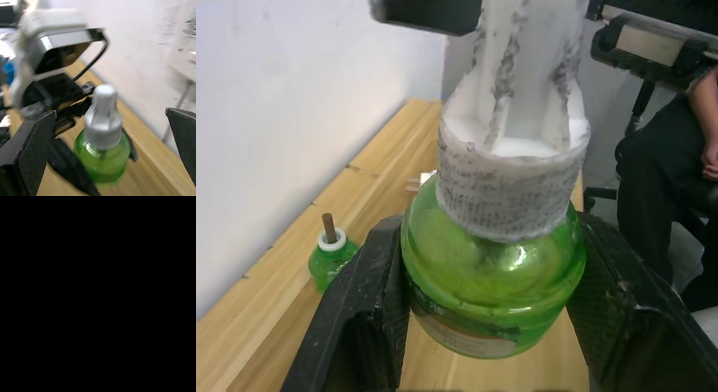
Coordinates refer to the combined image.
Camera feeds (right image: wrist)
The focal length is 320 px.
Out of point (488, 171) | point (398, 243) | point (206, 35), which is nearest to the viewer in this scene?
point (488, 171)

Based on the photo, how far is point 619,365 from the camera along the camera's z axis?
0.062 m

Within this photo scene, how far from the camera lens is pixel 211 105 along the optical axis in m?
0.250

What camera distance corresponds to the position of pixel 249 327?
228 mm

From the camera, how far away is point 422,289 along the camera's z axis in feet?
0.212

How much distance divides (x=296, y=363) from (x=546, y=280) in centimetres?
4.7

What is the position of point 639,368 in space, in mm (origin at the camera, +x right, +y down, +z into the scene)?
(35, 33, 61)

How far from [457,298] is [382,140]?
392 mm

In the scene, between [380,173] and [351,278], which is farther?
[380,173]

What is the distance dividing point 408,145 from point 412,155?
2.1cm

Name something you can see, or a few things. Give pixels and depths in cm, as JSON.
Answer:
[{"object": "bare brown wick", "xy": [329, 227], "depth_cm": 22.8}, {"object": "seated person", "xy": [677, 162], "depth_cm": 85.6}]

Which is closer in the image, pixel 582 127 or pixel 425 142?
pixel 582 127

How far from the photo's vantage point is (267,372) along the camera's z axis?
8.18 inches

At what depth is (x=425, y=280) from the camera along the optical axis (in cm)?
6.4

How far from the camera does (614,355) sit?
0.203 ft

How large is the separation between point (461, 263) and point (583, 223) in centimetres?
3.4

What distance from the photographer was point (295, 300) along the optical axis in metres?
0.247

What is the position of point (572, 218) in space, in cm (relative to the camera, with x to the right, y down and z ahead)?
(2.5, 0.5, 6.9)
